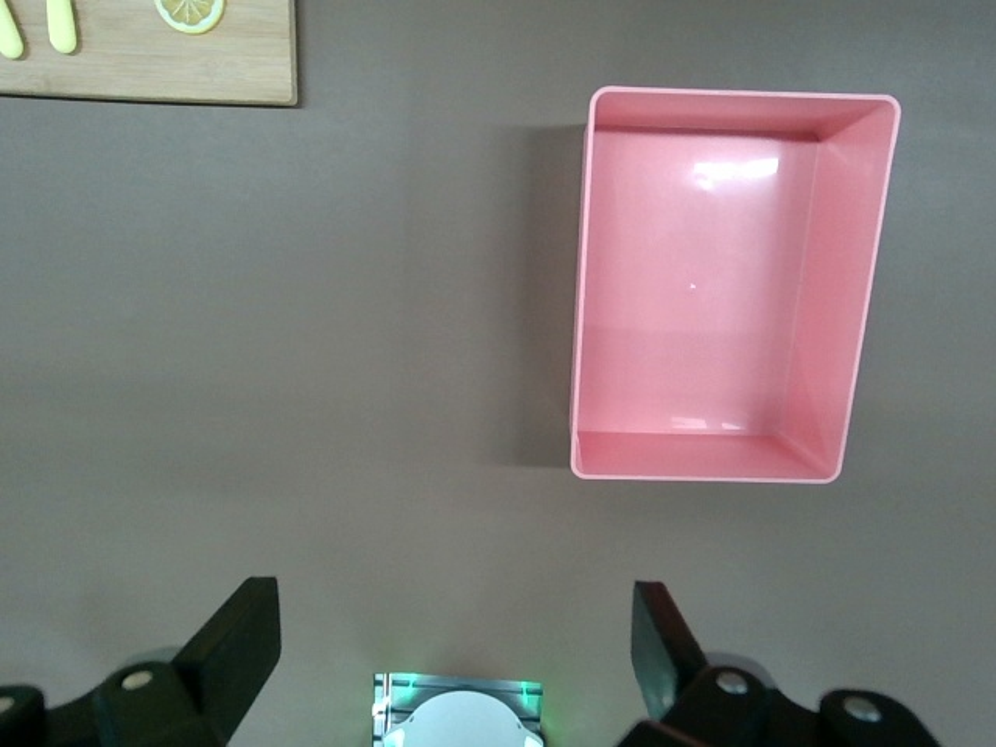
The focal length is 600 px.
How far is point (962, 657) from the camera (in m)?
0.679
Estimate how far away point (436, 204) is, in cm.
57.2
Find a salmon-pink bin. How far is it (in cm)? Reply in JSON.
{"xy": [735, 203], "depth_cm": 57.0}
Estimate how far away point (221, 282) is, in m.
0.588
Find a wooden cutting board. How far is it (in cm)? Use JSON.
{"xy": [129, 58], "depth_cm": 53.5}
